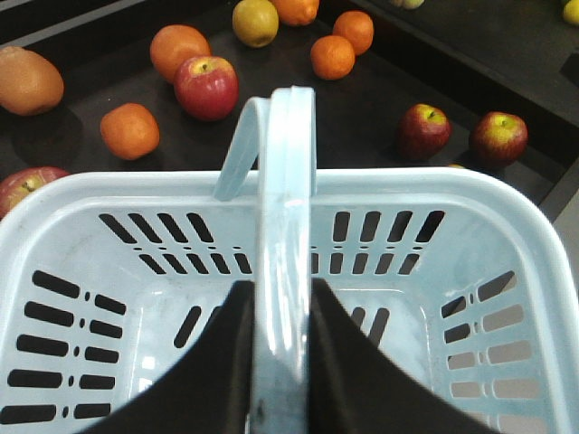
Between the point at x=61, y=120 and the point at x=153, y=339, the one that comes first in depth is the point at x=153, y=339.
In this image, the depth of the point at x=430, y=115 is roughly 0.623 m.
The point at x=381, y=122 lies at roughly 0.720 m from the camera.
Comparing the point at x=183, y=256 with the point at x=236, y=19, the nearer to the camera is the point at x=183, y=256.
